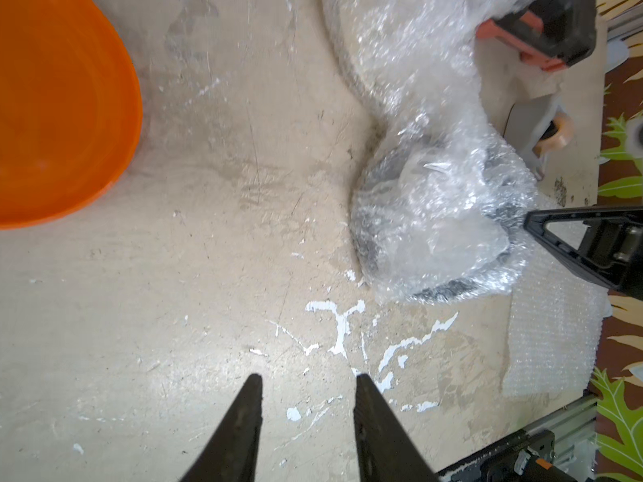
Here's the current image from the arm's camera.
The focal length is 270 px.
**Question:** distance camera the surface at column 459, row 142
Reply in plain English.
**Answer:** That's 244 mm.

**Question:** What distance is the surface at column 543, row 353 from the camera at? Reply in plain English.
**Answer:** 483 mm, roughly.

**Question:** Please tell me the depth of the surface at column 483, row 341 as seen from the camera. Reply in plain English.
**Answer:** Somewhere near 404 mm.

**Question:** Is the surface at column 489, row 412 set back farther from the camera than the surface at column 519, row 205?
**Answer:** yes

